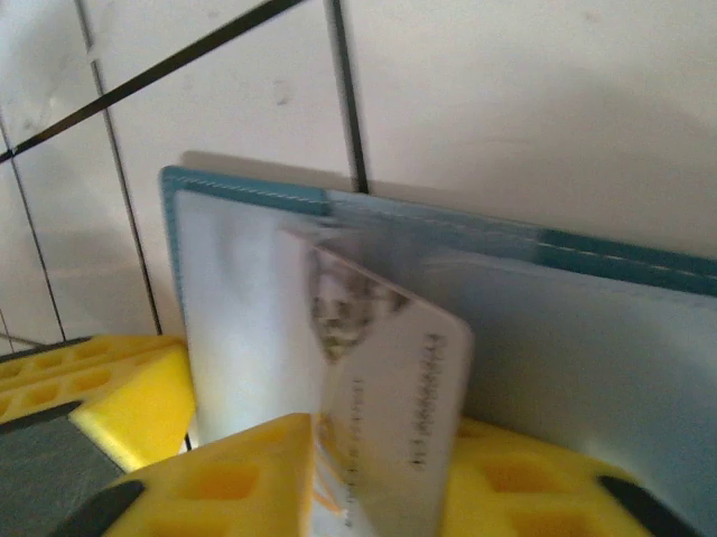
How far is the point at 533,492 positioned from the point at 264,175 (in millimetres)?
87

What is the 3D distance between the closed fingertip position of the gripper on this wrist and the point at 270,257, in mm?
45

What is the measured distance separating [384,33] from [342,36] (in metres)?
0.01

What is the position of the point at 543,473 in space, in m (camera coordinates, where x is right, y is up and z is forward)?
(0.029, -0.031, 0.068)

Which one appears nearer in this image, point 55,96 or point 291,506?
point 291,506

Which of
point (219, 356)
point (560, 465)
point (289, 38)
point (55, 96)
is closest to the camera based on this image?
point (560, 465)

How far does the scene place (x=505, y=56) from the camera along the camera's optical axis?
70mm

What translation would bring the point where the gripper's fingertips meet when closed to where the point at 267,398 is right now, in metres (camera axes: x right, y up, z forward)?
(-0.026, 0.002, 0.022)

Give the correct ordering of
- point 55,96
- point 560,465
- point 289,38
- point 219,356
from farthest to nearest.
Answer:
point 55,96
point 219,356
point 289,38
point 560,465

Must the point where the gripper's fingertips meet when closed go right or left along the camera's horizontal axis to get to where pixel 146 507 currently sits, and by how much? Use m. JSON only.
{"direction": "left", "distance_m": 0.030}

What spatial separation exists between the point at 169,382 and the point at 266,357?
1.62 inches

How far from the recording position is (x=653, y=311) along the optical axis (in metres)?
0.07

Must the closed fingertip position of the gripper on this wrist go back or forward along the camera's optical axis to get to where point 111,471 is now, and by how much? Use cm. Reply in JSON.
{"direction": "forward", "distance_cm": 2.1}

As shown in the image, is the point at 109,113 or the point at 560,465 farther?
the point at 109,113

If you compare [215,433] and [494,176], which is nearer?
[494,176]

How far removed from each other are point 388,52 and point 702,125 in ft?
0.17

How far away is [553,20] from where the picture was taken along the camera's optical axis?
0.07 m

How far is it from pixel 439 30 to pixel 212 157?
7.0 centimetres

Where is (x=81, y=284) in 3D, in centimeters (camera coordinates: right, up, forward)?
(-12.2, -0.5, 19.3)

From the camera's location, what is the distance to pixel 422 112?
80 millimetres

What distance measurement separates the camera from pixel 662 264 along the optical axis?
6.3 cm

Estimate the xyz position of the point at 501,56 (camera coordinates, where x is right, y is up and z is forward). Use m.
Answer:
(0.023, 0.035, 0.070)

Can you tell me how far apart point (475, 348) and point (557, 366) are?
14mm

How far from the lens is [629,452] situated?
71 mm

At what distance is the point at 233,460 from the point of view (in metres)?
0.07

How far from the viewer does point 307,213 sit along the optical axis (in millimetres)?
96

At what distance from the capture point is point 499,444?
7.3cm
